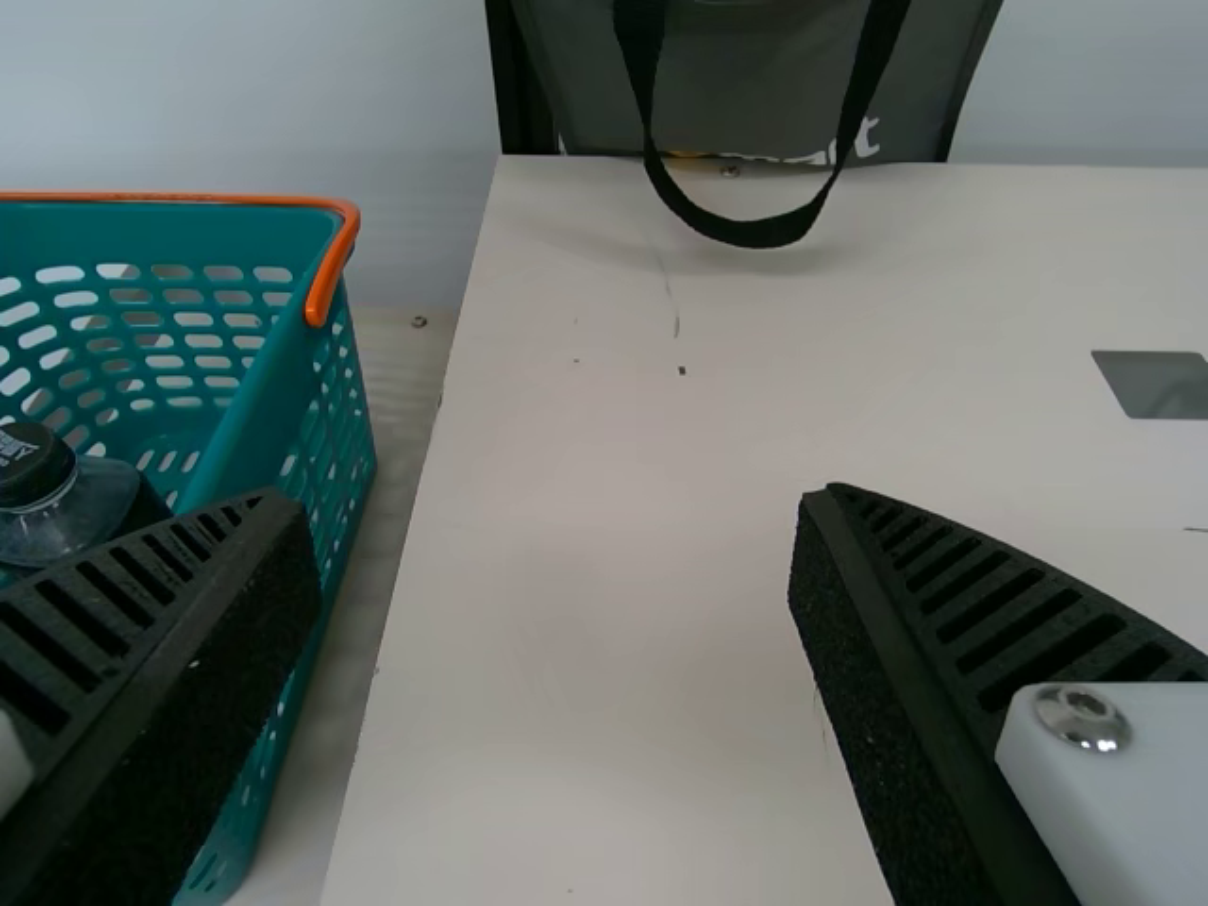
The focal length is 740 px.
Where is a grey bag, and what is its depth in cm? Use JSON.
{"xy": [774, 80], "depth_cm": 39.9}
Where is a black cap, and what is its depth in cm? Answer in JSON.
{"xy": [34, 461], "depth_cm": 32.8}
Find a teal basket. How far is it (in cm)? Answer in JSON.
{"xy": [170, 340], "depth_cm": 50.5}
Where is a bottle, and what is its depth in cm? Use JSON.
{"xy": [65, 501], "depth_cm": 34.5}
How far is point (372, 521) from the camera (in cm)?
50.7
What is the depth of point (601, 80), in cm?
46.3
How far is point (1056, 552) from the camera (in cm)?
32.7
